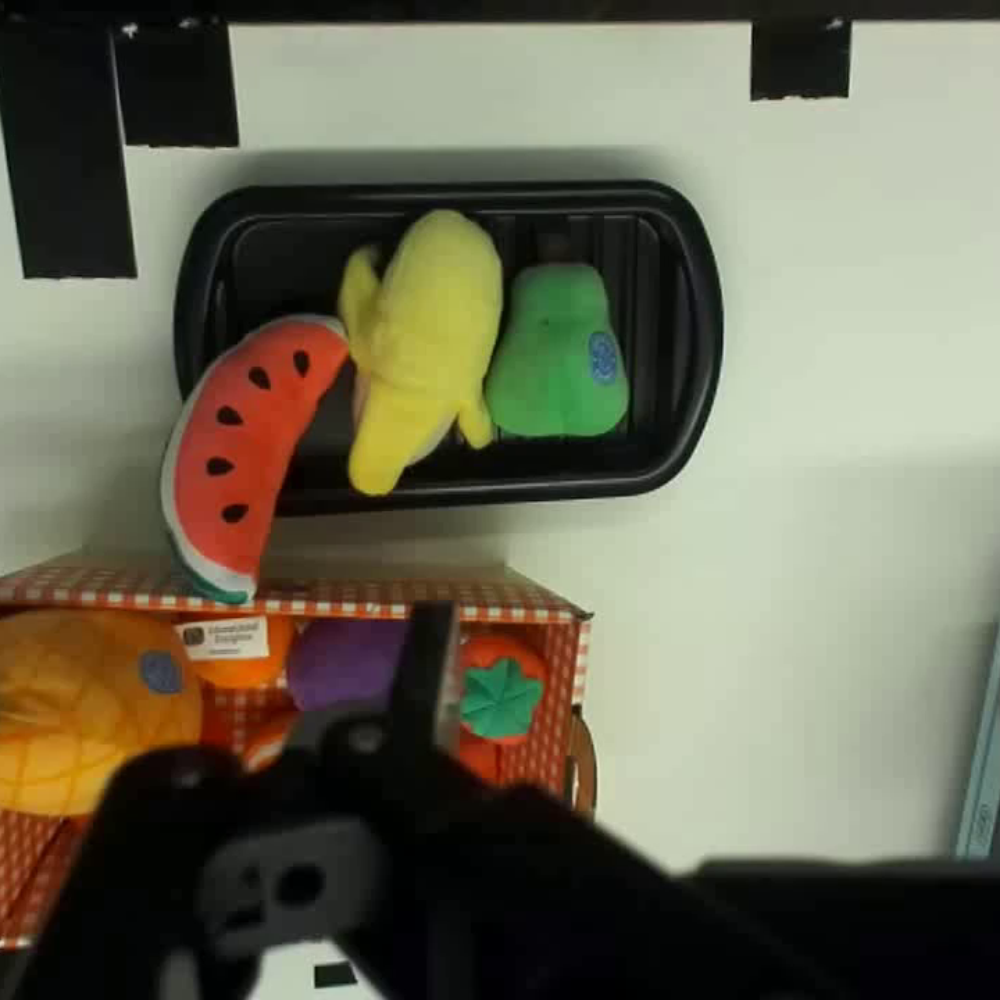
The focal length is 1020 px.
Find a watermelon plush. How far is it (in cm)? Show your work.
Pixel: (264, 384)
Edge pixels: (189, 573), (290, 316)
Apparent size = sqrt((290 - 189)^2 + (573 - 316)^2) = 276 px
Real size: about 11.9 cm
Distance = focal length * real size / apparent size = 1020 * 11.9 / 276 = 44.0 cm
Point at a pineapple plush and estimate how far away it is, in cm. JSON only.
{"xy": [60, 692], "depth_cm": 38.2}
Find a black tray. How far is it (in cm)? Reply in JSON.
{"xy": [277, 238], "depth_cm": 46.4}
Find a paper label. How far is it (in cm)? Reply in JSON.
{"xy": [232, 636], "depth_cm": 47.1}
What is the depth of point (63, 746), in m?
0.38
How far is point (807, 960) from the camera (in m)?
0.08
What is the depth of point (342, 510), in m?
0.49
